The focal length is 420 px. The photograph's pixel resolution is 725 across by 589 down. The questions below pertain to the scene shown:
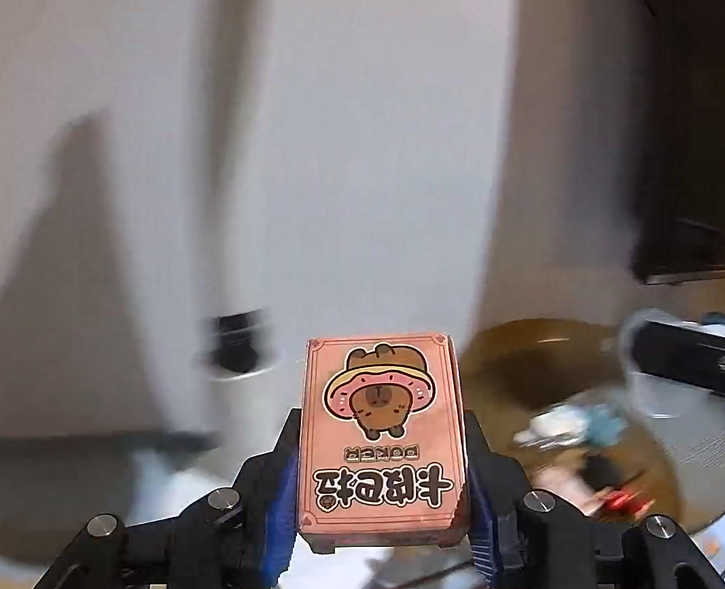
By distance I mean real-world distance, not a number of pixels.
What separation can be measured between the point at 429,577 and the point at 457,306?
0.741 ft

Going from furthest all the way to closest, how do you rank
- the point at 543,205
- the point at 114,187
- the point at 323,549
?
the point at 543,205 → the point at 114,187 → the point at 323,549

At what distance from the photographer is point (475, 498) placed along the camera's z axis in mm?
80

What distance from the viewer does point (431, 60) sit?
10.56 inches

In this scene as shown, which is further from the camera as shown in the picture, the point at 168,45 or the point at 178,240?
the point at 178,240

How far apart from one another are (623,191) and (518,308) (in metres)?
0.183

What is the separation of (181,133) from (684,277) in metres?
0.421

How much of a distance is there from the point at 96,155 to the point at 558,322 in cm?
43.4

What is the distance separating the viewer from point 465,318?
1.214 feet

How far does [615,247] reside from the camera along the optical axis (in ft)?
1.339

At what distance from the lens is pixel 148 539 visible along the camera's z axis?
0.210 feet

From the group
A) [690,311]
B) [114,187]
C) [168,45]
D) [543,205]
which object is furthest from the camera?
[690,311]

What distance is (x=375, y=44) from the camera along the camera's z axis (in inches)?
9.94

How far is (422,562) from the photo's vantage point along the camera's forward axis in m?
0.233

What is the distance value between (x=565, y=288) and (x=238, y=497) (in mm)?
405

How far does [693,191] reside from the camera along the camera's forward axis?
270 millimetres

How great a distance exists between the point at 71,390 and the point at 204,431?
0.121 meters

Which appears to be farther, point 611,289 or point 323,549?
point 611,289

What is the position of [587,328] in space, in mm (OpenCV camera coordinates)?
(235, 34, 392)

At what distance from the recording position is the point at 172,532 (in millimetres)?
68

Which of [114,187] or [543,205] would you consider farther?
[543,205]

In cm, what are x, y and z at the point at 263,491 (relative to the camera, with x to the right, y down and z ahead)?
(-2.1, 4.2, 8.1)

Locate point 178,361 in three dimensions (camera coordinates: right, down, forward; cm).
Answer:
(-14.2, 5.1, 29.7)
